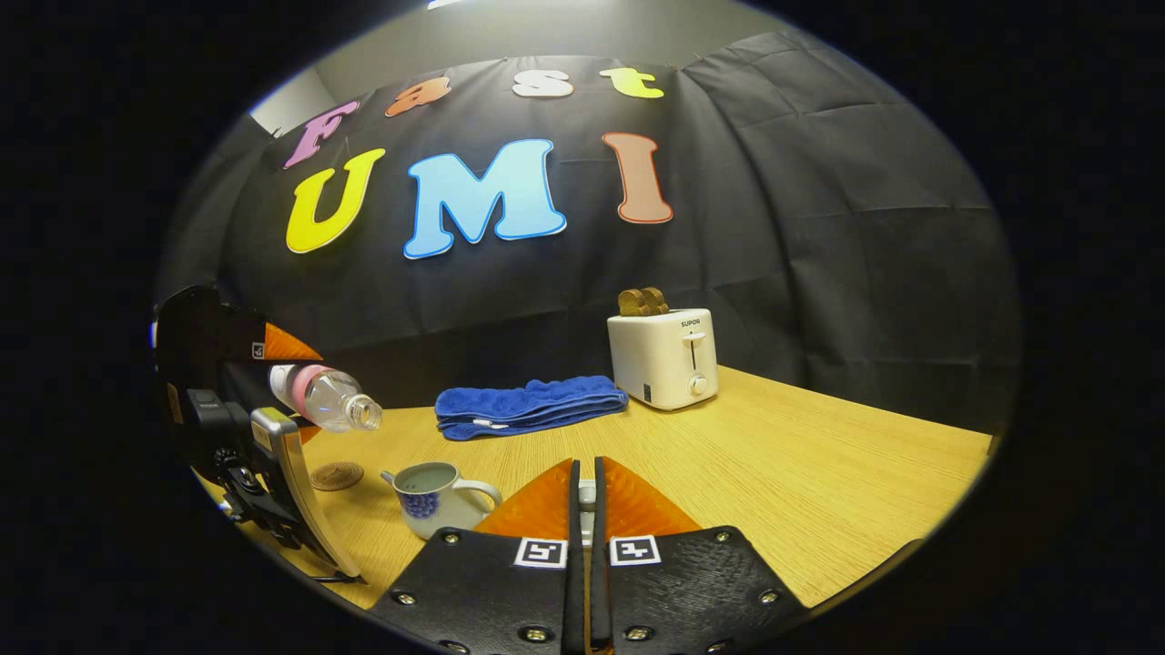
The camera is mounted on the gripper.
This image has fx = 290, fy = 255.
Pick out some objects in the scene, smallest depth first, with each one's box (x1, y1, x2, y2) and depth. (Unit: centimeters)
white ceramic cup: [380, 461, 502, 539], 15.3 cm
white toaster: [607, 308, 718, 410], 40.7 cm
blue towel: [434, 376, 629, 441], 42.8 cm
blue letter M: [404, 139, 566, 259], 57.8 cm
brown letter I: [603, 132, 673, 223], 64.8 cm

